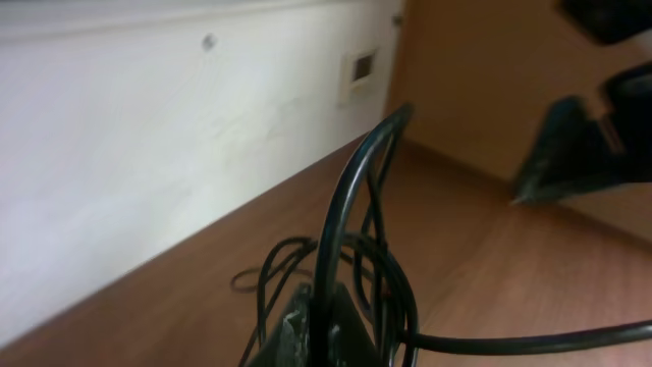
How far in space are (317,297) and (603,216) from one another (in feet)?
3.027

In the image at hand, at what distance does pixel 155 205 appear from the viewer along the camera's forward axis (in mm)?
527

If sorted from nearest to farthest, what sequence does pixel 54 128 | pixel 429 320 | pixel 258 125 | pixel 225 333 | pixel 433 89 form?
pixel 54 128, pixel 225 333, pixel 429 320, pixel 258 125, pixel 433 89

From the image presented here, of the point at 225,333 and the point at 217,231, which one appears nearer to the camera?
the point at 225,333

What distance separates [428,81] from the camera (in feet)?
2.926

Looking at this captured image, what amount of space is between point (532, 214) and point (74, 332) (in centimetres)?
88.6

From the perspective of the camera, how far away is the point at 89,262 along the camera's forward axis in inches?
18.91

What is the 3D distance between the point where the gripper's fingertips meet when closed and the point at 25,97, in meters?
0.421

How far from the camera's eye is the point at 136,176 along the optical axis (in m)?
0.479

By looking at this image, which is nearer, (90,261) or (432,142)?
(90,261)

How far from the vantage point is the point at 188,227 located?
0.605 meters

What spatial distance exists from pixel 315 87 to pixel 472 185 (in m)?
0.458

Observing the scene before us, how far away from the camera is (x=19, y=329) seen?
446 mm

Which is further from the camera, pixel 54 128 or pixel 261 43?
pixel 261 43

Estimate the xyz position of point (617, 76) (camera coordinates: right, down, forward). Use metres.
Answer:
(0.177, -0.065, 0.199)

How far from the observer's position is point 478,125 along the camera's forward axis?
33.79 inches

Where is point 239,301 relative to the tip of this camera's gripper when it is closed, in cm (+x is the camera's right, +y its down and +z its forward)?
(-13.5, 15.0, 42.4)

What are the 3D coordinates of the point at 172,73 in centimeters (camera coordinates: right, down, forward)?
(-21.3, -15.2, 45.5)

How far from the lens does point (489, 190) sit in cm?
81.3

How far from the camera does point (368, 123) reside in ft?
3.188

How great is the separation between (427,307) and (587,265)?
1.190ft

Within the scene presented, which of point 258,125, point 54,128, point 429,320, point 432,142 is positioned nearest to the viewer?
point 54,128

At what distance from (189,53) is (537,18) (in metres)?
0.691

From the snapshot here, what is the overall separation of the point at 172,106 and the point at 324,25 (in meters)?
0.342

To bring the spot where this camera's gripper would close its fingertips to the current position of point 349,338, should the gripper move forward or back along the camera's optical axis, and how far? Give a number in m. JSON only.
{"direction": "back", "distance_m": 0.031}

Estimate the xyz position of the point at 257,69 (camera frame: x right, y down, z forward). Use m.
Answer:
(-0.119, -0.196, 0.568)

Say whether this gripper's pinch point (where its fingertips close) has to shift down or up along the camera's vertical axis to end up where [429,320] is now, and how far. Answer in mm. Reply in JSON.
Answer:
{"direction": "down", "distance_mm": 181}
